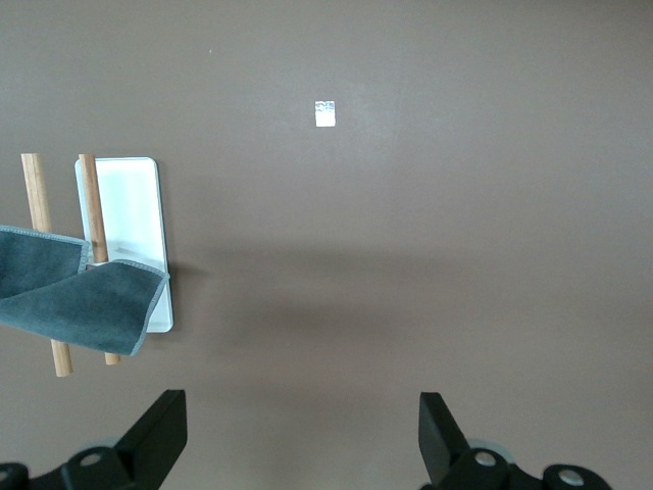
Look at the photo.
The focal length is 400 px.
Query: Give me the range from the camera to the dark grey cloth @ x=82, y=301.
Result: 40.5 cm
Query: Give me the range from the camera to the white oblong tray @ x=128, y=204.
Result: 52.4 cm
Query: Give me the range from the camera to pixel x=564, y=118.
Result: 49.0 cm
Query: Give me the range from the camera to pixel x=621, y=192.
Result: 50.5 cm
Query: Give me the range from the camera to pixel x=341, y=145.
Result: 50.4 cm
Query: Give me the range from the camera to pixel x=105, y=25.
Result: 48.4 cm
